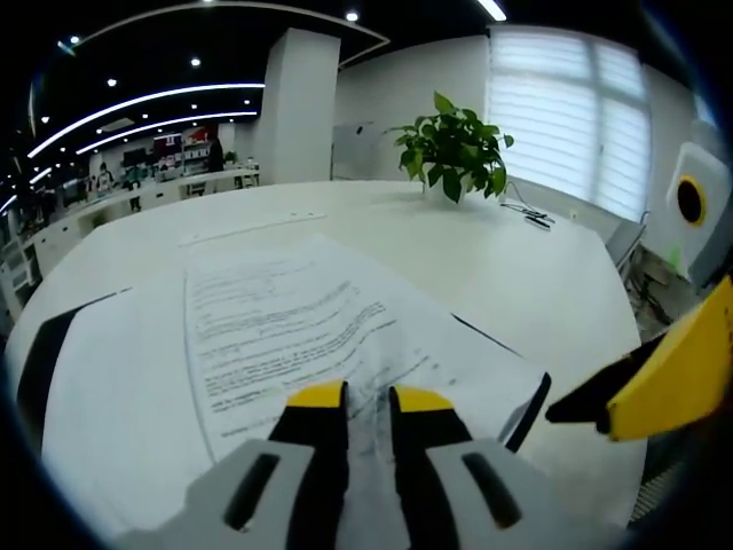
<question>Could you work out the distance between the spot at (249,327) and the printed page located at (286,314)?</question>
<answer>Best guess: 0.030 m.</answer>
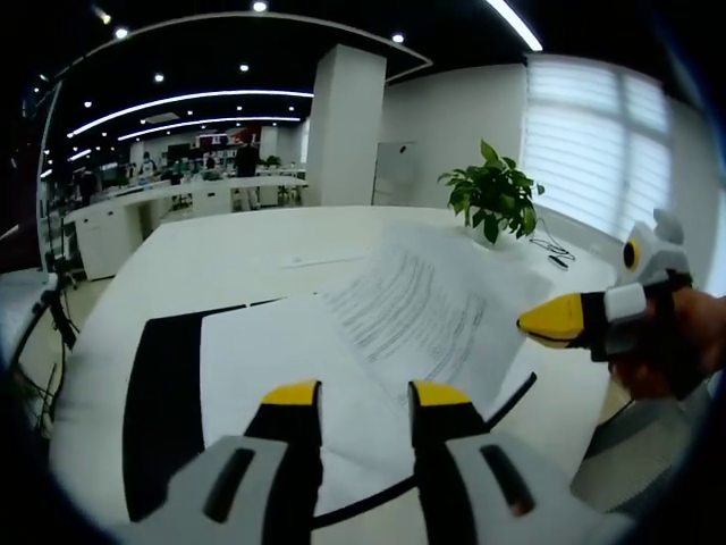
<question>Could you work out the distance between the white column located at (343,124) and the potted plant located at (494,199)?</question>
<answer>Best guess: 2.376 m.</answer>
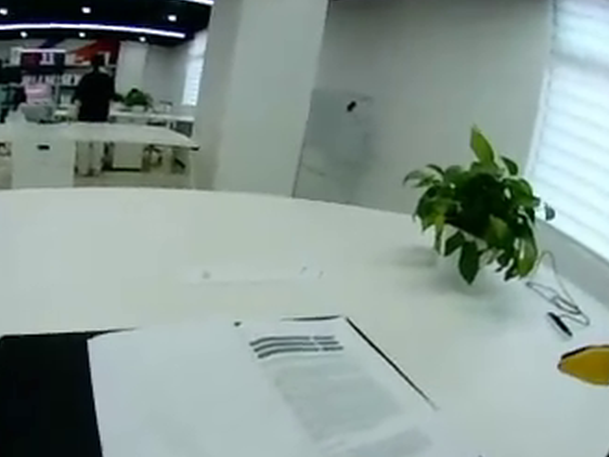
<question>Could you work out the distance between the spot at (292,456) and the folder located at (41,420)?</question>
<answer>Best guess: 0.229 m.</answer>
